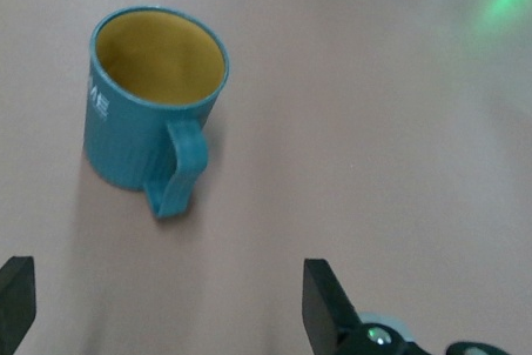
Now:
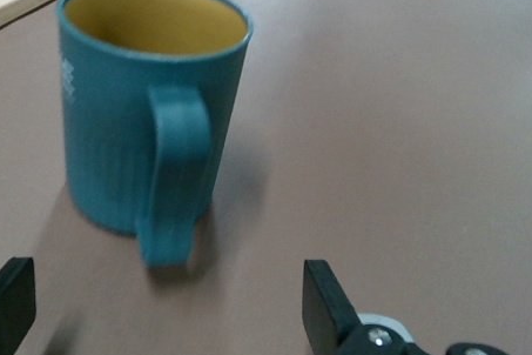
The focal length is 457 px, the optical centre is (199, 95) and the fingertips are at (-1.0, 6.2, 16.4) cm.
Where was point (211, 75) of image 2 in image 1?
[204, 108]
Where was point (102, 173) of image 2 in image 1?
[123, 161]
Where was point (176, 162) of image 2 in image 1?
[188, 171]
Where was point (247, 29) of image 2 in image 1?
[223, 64]
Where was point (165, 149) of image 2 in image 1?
[182, 167]
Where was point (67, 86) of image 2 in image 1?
[102, 110]
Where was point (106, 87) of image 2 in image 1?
[133, 118]
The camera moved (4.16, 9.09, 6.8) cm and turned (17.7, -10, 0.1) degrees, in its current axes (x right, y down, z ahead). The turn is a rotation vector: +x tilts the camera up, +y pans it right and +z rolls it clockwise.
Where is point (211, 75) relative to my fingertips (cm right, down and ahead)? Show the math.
Match in image 1: (204, 108)
Lens distortion: small
Without the rotation = (204, 108) rotated by (-17.7, 10, -0.1) degrees = (288, 257)
Parallax in y = 257 - 75 = 182 px
Pixels from centre = 257 - 95 = 162 px
Depth = (focal length * move down - pixels from centre * move ahead) / parallax = (457 * 9.09 - 162 * 6.8) / 182 = (4154.13 - 1101.6) / 182 = 3052.53 / 182 = 16.8 cm
Right of the camera = (x - centre x) * depth / focal length = (211 - 199) * 16.8 / 457 = 0.4 cm
Down from the camera = (y - centre y) * depth / focal length = (75 - 95) * 16.8 / 457 = -0.7 cm
From the fingertips = (right, down, depth) - fingertips = (0.4, -0.7, 16.8) - (-1.0, 6.2, 16.4) = (1.4, -6.9, 0.4) cm
Is that point where the fingertips would close? no
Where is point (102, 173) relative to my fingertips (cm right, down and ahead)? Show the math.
Match in image 1: (123, 161)
Lens distortion: small
Without the rotation = (123, 161) rotated by (-17.7, 10, -0.1) degrees = (201, 315)
Parallax in y = 315 - 173 = 142 px
Pixels from centre = 315 - 95 = 220 px
Depth = (focal length * move down - pixels from centre * move ahead) / parallax = (457 * 9.09 - 220 * 6.8) / 142 = (4154.13 - 1496) / 142 = 2658.13 / 142 = 18.7 cm
Right of the camera = (x - centre x) * depth / focal length = (102 - 199) * 18.7 / 457 = -4.0 cm
Down from the camera = (y - centre y) * depth / focal length = (173 - 95) * 18.7 / 457 = 3.2 cm
From the fingertips = (right, down, depth) - fingertips = (-4.0, 3.2, 18.7) - (-1.0, 6.2, 16.4) = (-3.0, -3.0, 2.3) cm
Is that point where the fingertips would close? no
